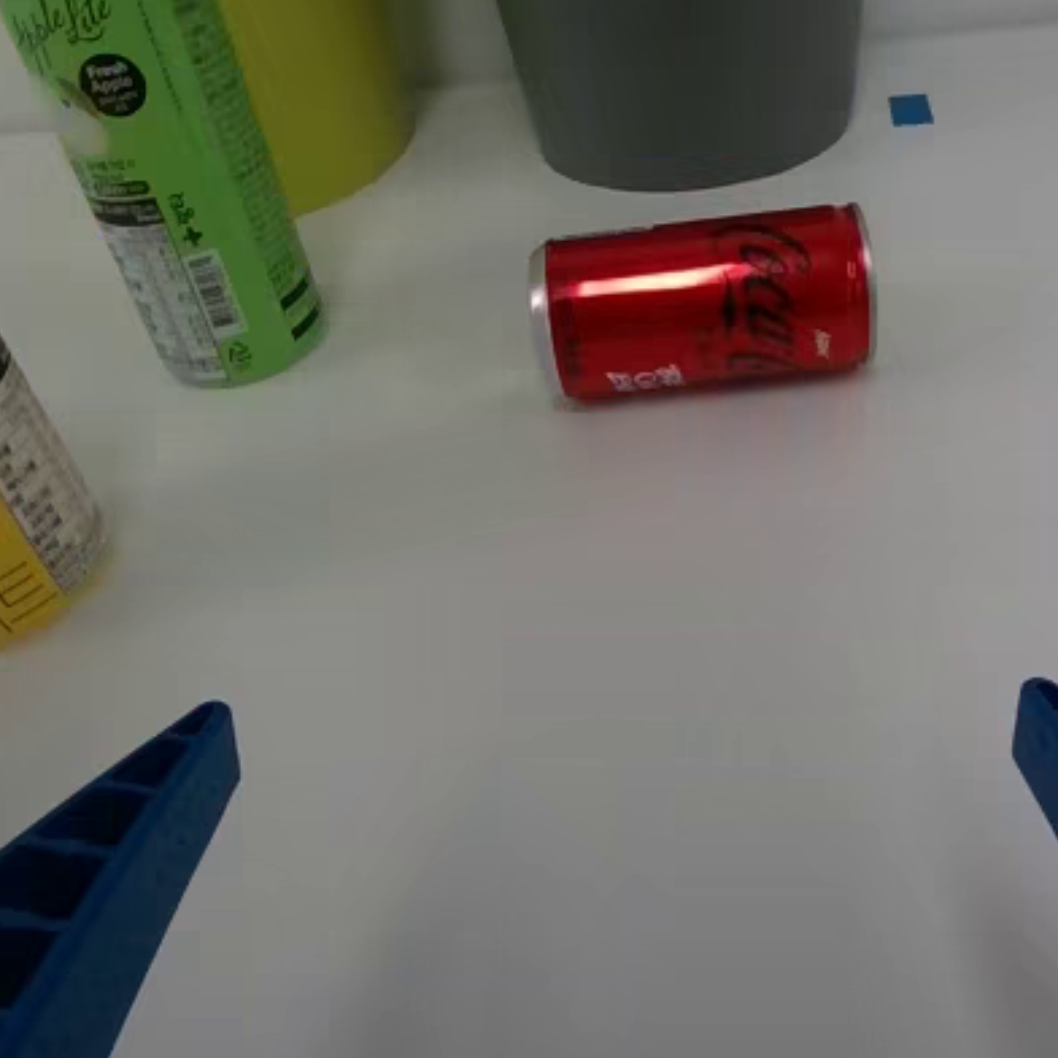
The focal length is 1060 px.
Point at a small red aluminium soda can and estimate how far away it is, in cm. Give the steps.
Pixel: (786, 290)
Edges: (536, 324), (873, 283)
Size in pixels = sqrt((873 - 536)**2 + (324 - 283)**2) = 339 px
Actual size ~ 10.3 cm
Depth = focal length * actual size / size in pixels = 1060 * 10.3 / 339 = 32.2 cm
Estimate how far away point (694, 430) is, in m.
0.337
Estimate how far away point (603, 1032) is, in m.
0.196
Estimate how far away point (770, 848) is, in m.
0.221
